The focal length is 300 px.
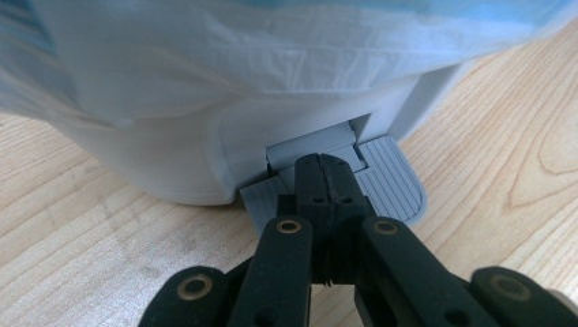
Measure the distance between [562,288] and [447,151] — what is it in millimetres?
65

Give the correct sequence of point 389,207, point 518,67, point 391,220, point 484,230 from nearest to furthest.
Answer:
point 391,220
point 389,207
point 484,230
point 518,67

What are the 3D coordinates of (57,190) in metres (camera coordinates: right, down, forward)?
(-0.097, 0.011, 0.123)

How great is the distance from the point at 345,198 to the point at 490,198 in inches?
3.34

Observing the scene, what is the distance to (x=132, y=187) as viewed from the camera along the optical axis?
0.406 ft

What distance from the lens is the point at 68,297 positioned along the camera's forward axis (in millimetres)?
104

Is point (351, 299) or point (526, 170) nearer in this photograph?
point (351, 299)

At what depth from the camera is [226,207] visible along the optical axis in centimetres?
12.1

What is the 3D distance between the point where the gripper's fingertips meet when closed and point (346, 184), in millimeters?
31

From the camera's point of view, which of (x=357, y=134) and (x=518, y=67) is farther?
(x=518, y=67)

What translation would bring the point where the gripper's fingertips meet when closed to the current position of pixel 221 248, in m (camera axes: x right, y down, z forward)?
(-0.036, 0.025, 0.000)

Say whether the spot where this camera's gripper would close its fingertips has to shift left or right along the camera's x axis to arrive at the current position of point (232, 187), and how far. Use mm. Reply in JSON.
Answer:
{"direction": "left", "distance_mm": 27}

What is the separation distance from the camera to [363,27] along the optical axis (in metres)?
0.039

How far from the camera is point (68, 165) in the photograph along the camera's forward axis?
12.8cm

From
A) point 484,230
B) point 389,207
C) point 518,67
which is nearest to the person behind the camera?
point 389,207

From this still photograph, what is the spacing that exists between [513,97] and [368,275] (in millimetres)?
139

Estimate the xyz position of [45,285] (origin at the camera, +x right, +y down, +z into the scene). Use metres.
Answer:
(-0.088, 0.044, 0.106)

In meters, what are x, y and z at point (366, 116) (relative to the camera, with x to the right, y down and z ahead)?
(0.028, -0.017, 0.107)

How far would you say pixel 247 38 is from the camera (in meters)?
0.036

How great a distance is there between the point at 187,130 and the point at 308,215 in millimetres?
36

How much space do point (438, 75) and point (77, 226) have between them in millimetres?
140

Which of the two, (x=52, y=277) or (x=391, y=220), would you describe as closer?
(x=391, y=220)

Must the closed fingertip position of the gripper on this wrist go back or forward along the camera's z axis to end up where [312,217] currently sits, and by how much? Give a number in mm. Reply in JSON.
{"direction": "back", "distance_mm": 38}

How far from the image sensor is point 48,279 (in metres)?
0.107

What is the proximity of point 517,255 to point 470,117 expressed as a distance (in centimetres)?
6.5

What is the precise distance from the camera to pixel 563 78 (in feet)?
0.518

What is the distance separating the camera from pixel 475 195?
0.125 meters
